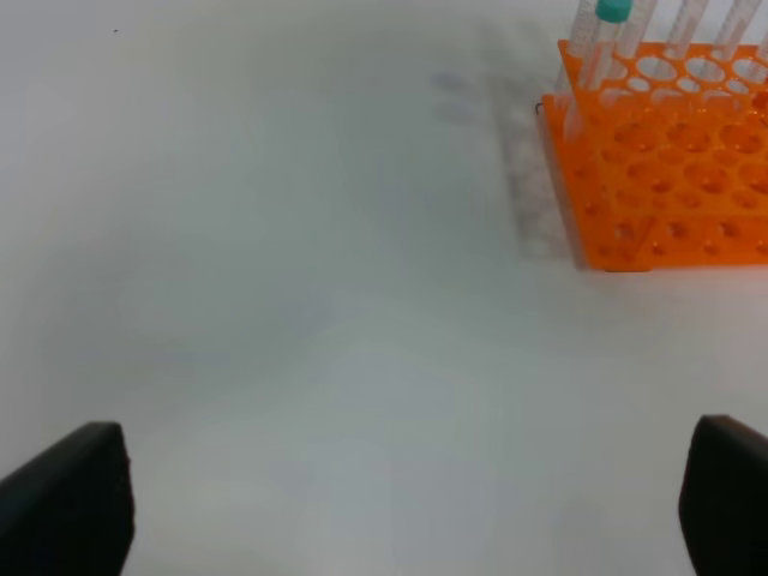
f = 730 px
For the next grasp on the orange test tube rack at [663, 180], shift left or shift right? Right, that's it.
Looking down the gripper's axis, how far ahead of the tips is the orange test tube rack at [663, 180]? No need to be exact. That'd be 32 cm.
